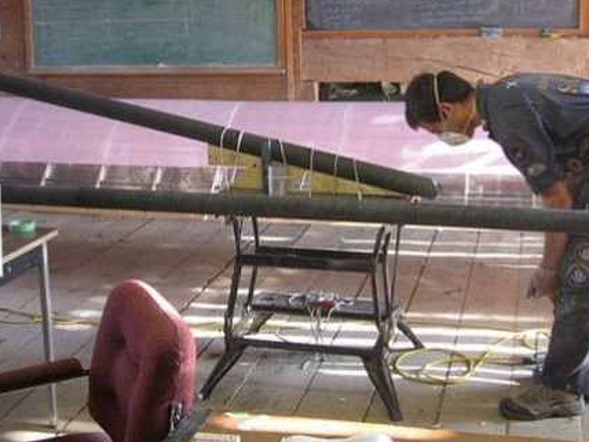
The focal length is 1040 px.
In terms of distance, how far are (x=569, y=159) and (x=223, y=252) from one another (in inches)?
101

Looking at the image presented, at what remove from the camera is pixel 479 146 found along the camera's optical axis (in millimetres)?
5257

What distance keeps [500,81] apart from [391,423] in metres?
1.27

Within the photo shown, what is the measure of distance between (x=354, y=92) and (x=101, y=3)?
1977 millimetres

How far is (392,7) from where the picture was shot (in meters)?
7.03

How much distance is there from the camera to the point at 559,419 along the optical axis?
3795mm

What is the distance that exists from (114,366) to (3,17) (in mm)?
6017

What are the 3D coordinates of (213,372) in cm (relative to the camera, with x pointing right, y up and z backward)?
(-31, -58, -400)

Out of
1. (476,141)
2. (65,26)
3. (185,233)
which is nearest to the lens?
(476,141)

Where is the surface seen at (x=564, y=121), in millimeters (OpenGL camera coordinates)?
(931, 343, -3664)

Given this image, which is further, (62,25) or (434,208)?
(62,25)

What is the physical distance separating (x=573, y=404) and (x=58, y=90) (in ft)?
8.01

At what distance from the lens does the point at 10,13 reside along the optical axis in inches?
307

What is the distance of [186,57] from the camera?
744 cm

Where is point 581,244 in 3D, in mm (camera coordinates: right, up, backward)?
(994, -80, -3708)

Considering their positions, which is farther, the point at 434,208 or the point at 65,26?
the point at 65,26

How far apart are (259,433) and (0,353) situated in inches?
106

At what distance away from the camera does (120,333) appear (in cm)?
241

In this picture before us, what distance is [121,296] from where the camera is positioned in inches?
94.6

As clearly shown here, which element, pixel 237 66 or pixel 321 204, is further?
pixel 237 66

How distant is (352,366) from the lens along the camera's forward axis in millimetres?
4304

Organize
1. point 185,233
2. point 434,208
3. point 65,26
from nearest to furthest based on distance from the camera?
point 434,208
point 185,233
point 65,26

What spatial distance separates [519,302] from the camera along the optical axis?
506 cm
